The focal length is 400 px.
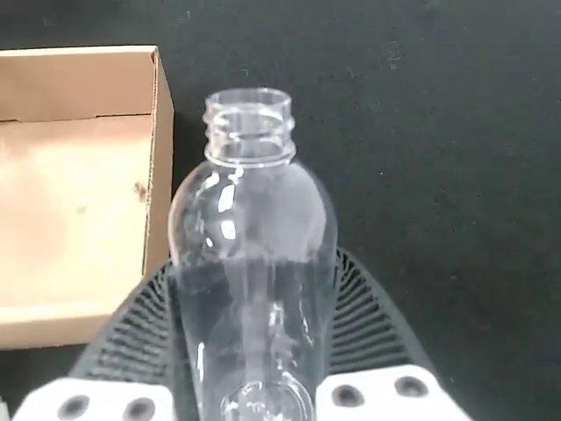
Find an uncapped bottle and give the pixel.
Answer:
(250, 219)

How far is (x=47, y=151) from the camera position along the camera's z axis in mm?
252

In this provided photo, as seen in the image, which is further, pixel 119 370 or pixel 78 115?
pixel 78 115

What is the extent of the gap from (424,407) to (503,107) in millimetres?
238

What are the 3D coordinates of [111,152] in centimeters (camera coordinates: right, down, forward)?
(-10.2, -3.5, 25.1)

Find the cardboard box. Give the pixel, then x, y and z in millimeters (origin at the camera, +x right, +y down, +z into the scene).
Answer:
(159, 175), at (-60, -17, 208)

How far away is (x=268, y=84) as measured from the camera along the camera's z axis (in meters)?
0.280

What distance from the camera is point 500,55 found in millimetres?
287

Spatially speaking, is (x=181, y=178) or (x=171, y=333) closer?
(x=171, y=333)

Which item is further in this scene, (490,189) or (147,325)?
(490,189)

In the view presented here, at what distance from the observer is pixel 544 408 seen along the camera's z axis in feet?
0.595

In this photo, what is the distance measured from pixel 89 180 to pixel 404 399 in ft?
0.706

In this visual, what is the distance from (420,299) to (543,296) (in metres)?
0.062

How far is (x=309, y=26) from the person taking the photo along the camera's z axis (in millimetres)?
304

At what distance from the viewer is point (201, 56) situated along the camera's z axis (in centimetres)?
29.5

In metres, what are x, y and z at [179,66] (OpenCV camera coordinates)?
(-0.070, -0.103, 0.290)

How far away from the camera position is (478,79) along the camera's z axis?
27.6 centimetres

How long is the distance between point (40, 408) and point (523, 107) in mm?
300

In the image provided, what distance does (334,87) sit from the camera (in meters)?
0.274
